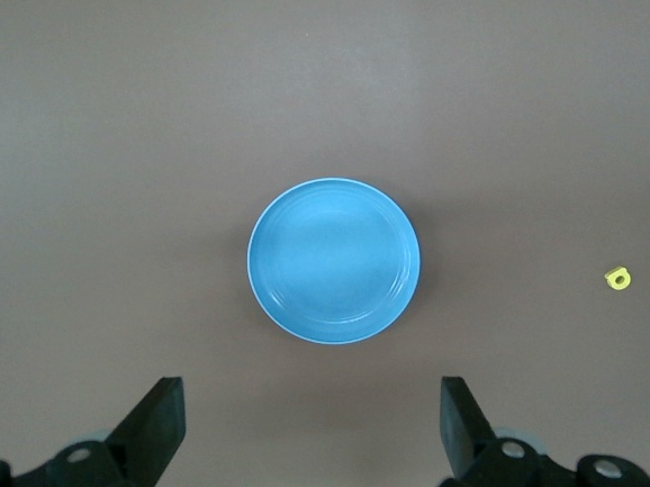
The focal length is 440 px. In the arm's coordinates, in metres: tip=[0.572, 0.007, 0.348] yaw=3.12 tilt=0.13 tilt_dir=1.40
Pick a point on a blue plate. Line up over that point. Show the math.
Blue plate: at (333, 251)
Going straight down, the gripper lands at: (337, 211)
Error right in the picture ≈ -0.006 m
Error up in the picture ≈ -0.047 m
Picture right, in the arm's axes = (cos(yaw), sin(yaw)) = (cos(3.12), sin(3.12)) = (-1.000, 0.022)
Picture up, in the arm's axes = (-sin(yaw), cos(yaw)) = (-0.022, -1.000)
Move = error right × picture right + error up × picture up = -0.006 × (-1.000, 0.022) + (-0.047) × (-0.022, -1.000) = (0.007, 0.047) m
New position = tip + move = (0.572, 0.007) + (0.007, 0.047) = (0.579, 0.054) m
Distance to move = √(0.007² + 0.047²) = 0.048 m
Lined up to begin with (within 0.02 m)? 0.048 ≥ 0.02, so no
